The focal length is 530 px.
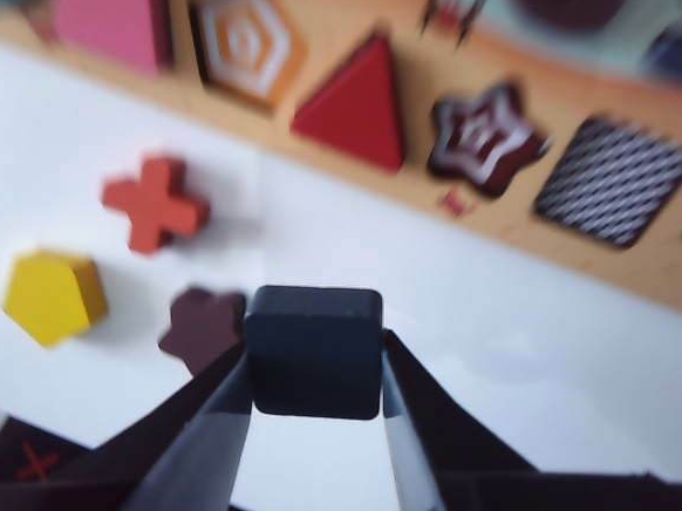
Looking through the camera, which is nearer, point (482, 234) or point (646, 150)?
point (646, 150)

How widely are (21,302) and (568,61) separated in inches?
7.70

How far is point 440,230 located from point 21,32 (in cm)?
14.6

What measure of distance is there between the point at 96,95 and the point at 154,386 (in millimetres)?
110

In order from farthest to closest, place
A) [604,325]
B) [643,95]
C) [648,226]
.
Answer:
1. [604,325]
2. [648,226]
3. [643,95]

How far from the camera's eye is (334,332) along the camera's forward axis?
0.12 metres

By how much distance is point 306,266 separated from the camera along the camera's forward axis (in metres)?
0.19

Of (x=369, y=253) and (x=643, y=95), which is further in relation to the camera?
(x=369, y=253)

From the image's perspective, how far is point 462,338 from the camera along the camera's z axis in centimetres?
18.8

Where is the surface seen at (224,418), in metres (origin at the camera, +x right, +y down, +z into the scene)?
(-0.021, 0.030, 0.099)

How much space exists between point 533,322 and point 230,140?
0.393 ft

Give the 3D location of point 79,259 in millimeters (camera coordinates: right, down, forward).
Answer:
(-95, 1, 196)

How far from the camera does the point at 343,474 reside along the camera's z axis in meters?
0.21

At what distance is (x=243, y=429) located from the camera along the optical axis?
11.5 centimetres

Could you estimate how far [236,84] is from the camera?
16.5 centimetres

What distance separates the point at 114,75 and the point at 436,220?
0.367 ft

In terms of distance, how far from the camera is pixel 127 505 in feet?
0.20

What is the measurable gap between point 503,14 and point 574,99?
0.098ft

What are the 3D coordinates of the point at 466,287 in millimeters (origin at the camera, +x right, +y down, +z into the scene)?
(43, 11, 182)

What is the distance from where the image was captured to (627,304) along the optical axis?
17.6 cm

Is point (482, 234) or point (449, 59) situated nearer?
point (449, 59)

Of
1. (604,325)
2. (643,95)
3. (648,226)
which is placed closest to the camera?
(643,95)

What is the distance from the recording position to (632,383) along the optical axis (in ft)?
0.61
